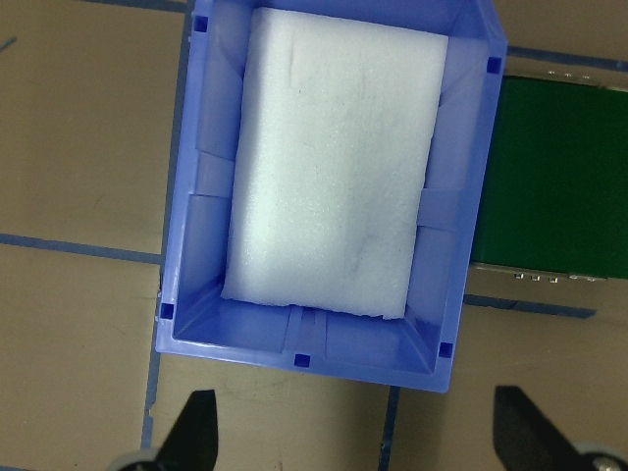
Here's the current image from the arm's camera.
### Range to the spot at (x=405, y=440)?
0.456 m

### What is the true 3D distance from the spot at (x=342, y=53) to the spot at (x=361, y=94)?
0.039 m

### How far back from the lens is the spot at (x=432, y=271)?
0.350 m

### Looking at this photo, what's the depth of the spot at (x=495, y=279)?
0.443 m

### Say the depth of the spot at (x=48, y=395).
0.454 m

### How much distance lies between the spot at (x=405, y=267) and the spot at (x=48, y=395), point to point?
0.375 m

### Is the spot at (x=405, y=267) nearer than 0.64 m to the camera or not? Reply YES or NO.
YES

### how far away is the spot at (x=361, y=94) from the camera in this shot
0.398 m

